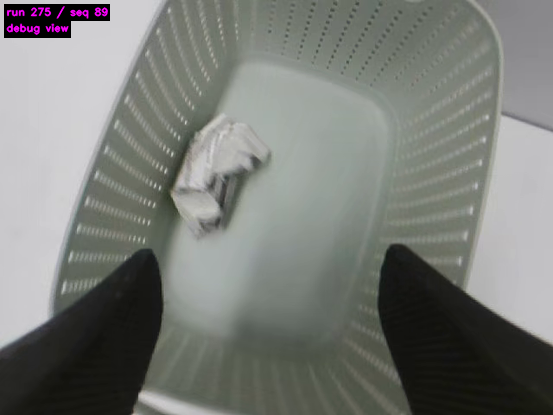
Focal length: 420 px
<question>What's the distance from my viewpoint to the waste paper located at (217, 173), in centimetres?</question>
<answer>Somewhere near 24.5 centimeters.</answer>
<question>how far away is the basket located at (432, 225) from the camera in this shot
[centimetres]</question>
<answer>Around 19.9 centimeters.</answer>
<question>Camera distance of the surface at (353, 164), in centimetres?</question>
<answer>The camera is 25.8 centimeters from the surface at (353, 164).</answer>
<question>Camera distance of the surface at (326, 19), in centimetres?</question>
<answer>It's about 22.0 centimeters away.</answer>
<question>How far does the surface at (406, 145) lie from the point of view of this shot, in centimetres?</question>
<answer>It's roughly 25.1 centimeters from the lens.</answer>
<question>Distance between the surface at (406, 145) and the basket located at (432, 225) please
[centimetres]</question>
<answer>About 6.7 centimeters, straight-line.</answer>
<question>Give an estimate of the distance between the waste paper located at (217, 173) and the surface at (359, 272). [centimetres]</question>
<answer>About 10.1 centimeters, straight-line.</answer>
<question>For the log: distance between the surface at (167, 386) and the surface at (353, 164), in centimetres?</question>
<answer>About 15.7 centimeters.</answer>
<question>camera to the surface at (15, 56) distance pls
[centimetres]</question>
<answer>The surface at (15, 56) sits about 24.3 centimeters away.</answer>
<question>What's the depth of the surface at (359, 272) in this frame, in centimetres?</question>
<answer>24.7 centimeters, roughly.</answer>
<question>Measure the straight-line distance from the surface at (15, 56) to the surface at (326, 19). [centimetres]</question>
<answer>About 17.6 centimeters apart.</answer>
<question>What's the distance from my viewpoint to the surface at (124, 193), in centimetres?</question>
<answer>Roughly 19.5 centimeters from the viewpoint.</answer>
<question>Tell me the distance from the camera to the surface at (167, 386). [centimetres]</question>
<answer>I'd say 16.9 centimeters.</answer>
